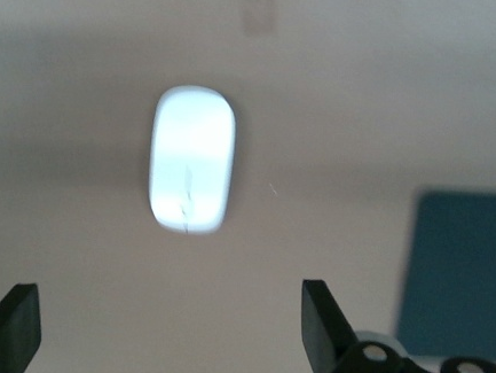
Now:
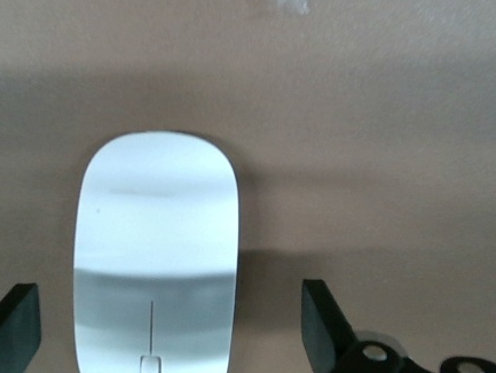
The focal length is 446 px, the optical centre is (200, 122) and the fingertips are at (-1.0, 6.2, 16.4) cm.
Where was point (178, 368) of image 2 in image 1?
[200, 198]
